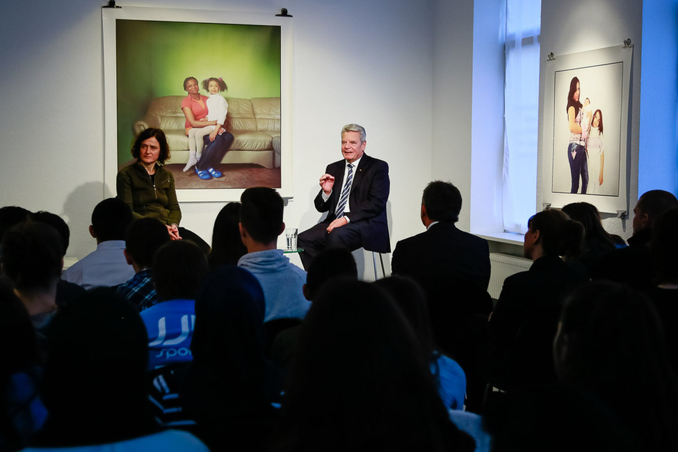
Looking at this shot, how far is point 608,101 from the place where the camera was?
556 cm

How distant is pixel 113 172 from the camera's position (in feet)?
23.4

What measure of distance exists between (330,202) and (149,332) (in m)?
4.87

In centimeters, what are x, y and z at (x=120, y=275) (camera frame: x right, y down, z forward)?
(-120, 27, 380)

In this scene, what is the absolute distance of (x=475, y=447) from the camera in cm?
147

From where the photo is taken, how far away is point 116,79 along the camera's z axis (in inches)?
281

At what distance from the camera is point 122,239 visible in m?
4.05

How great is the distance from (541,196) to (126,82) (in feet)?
14.3

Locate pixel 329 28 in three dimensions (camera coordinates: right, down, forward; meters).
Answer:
(-0.10, -2.22, 7.75)

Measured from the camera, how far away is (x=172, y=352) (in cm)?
225

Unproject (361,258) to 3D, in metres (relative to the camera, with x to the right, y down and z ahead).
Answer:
(0.27, 0.37, 7.96)

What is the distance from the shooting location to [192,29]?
7.31 meters

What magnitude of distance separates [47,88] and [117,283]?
13.4 feet

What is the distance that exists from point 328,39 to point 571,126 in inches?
119

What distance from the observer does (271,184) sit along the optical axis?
755cm

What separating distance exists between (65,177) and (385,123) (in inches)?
140

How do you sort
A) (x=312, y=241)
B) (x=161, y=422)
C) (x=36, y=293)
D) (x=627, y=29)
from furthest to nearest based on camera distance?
1. (x=312, y=241)
2. (x=627, y=29)
3. (x=36, y=293)
4. (x=161, y=422)

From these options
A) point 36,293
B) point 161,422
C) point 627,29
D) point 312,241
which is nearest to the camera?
point 161,422

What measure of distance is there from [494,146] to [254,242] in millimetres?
4885

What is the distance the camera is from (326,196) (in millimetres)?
7008

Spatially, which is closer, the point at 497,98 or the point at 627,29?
the point at 627,29

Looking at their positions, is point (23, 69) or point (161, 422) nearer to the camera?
point (161, 422)

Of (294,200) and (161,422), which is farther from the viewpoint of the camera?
(294,200)
